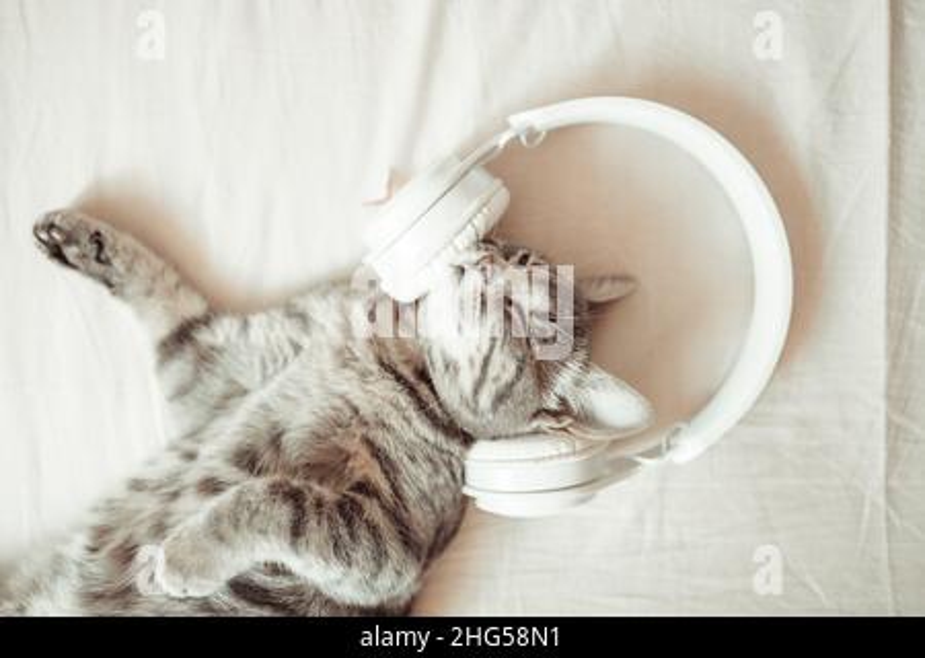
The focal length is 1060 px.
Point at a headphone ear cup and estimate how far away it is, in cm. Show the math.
Position in the image: (440, 235)
Edge pixels: (383, 288), (498, 179)
Apparent size = sqrt((498 - 383)**2 + (288 - 179)**2) = 158 px
Physical size ~ 7.1 cm
Depth = focal length * physical size / apparent size = 1060 * 7.1 / 158 = 47.6 cm
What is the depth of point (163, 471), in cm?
53.0
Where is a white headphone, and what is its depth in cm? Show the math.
Position in the image: (484, 200)
Edge pixels: (475, 151), (701, 451)
Apparent size = sqrt((701 - 475)**2 + (451 - 151)**2) = 376 px
Physical size ~ 17.2 cm
Depth = focal length * physical size / apparent size = 1060 * 17.2 / 376 = 48.5 cm
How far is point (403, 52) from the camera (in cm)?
53.6
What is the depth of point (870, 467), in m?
0.557
